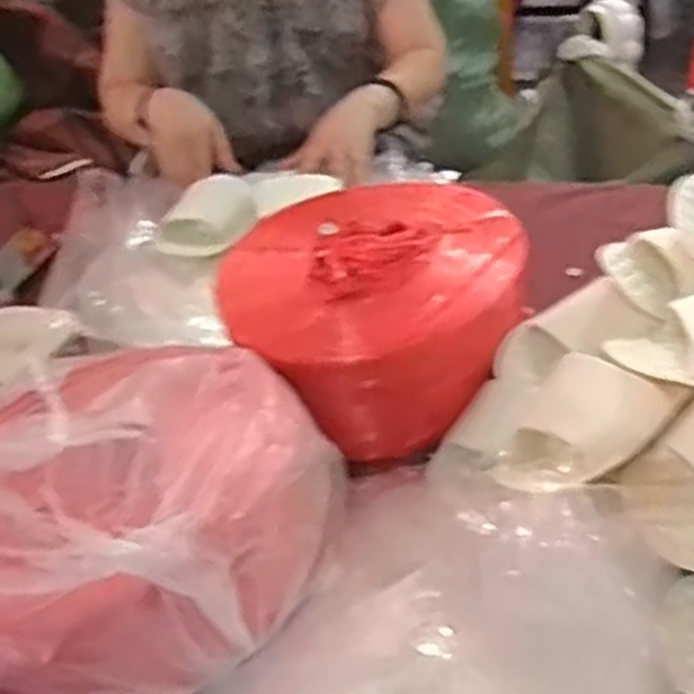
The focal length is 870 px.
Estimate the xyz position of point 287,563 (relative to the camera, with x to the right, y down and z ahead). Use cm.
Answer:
(-3.7, 15.0, 60.2)

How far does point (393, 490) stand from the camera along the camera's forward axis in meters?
0.688

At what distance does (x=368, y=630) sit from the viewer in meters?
0.596

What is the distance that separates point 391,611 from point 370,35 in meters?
0.873

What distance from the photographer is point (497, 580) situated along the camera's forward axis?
578 mm

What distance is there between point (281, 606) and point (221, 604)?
3.47 inches

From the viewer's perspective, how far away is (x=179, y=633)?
1.745 ft

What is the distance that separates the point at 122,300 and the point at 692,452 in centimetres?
58.9

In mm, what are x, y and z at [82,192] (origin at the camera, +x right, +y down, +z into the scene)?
(-311, -185, 1114)

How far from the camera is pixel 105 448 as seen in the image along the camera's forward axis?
1.757ft

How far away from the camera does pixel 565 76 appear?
1.378 meters

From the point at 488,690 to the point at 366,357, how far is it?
0.282 meters

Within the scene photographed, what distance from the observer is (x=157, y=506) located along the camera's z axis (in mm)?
516

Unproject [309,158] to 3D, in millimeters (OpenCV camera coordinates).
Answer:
(-40, -233, 1104)

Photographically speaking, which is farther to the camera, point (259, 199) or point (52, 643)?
point (259, 199)

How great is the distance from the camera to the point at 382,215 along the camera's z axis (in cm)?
83.9

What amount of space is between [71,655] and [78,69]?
164.6 cm

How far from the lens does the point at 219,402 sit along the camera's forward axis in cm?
64.5

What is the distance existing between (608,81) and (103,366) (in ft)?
3.207
